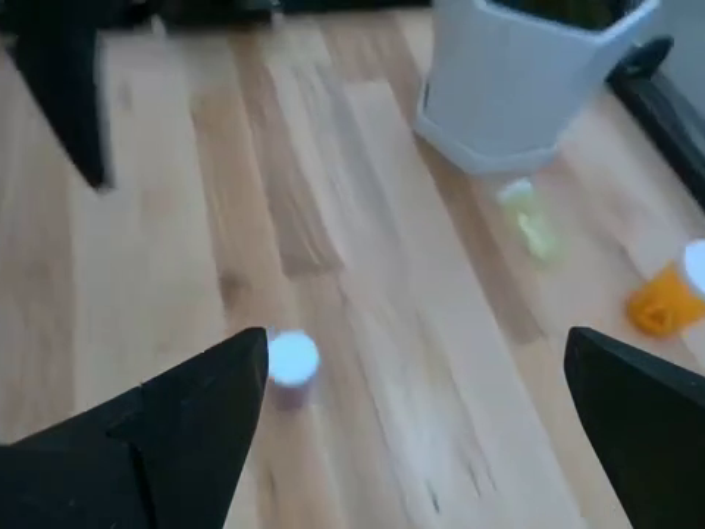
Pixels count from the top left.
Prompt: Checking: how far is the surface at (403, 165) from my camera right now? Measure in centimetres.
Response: 38.8 cm, roughly.

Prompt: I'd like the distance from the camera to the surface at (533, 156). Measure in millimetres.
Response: I'd estimate 382 mm.

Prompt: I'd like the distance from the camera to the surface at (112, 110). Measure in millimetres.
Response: Maybe 388 mm.

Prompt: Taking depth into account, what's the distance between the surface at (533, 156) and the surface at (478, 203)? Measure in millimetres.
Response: roughly 62 mm

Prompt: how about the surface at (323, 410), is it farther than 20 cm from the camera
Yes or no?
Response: yes

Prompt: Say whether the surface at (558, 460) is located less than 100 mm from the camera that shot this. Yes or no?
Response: no

